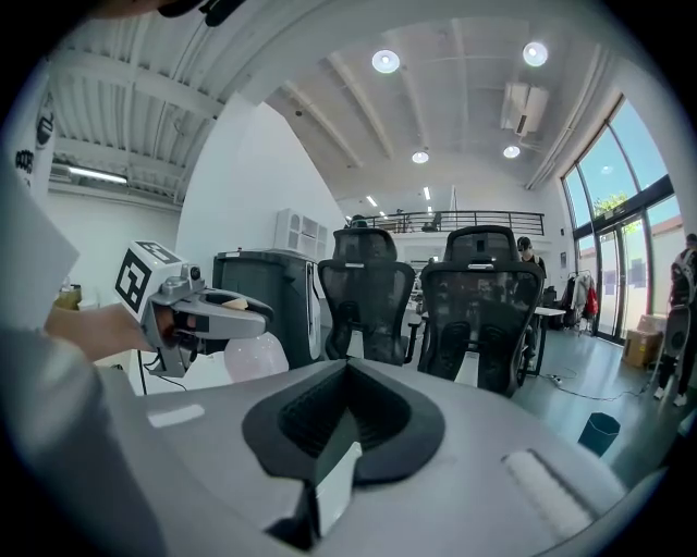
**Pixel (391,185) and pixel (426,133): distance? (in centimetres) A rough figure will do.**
205 centimetres.

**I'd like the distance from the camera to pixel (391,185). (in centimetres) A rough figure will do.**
520 centimetres.

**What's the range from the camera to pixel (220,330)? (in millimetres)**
140 millimetres.

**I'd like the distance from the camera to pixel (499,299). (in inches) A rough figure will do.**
20 inches.

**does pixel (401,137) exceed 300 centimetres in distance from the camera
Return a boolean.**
True

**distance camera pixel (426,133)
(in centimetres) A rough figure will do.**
367 centimetres.

